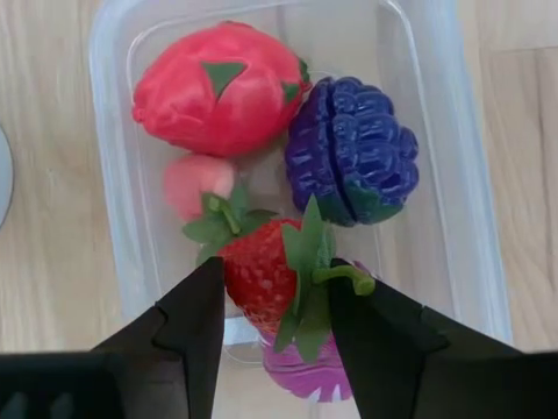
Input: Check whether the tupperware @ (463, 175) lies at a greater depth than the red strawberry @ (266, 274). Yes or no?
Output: yes
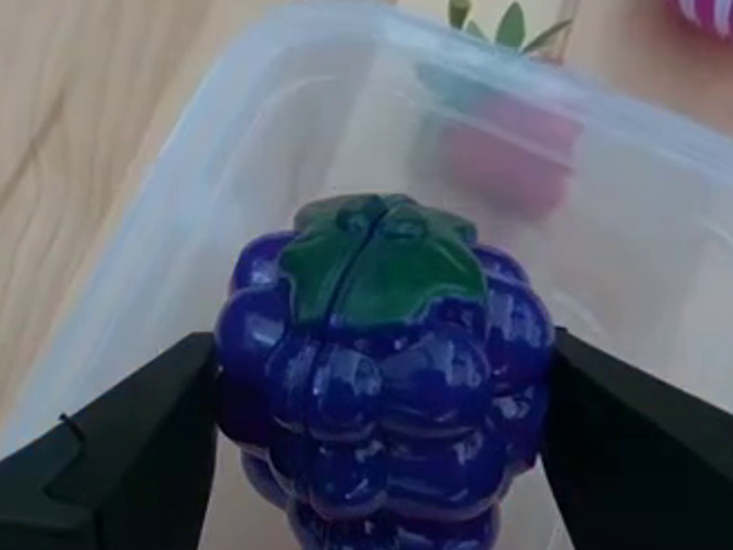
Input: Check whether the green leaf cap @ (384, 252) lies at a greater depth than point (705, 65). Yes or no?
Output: no
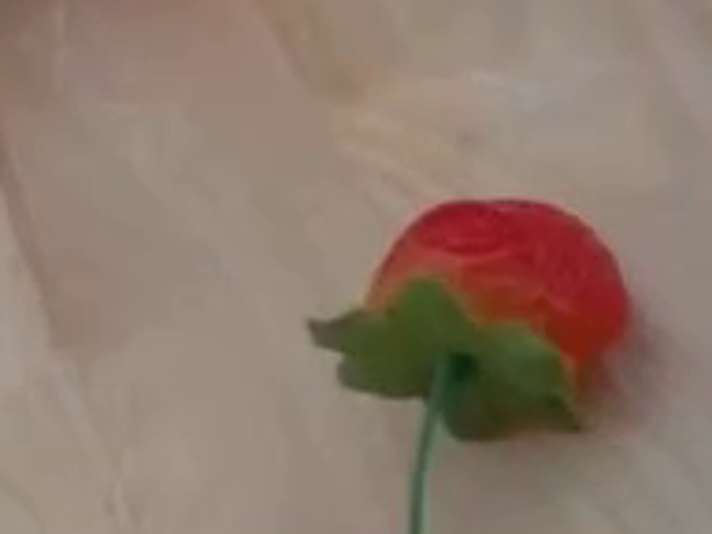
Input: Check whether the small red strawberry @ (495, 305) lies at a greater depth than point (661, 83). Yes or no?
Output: no
